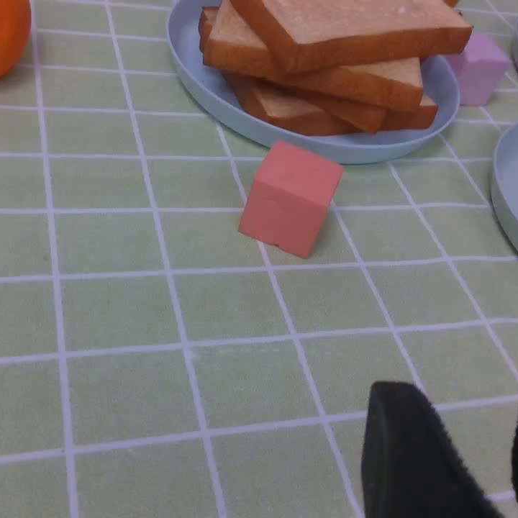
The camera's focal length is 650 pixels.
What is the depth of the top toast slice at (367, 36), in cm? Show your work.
Real span ≈ 11.7 cm
Edge pixels: (257, 36), (468, 36)
Span in the image = 468 - 257 = 211 px
Depth = focal length * real span / span in the image = 650 * 11.7 / 211 = 36.0 cm
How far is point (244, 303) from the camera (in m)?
0.276
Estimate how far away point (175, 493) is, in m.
0.214
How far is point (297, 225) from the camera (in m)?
0.290
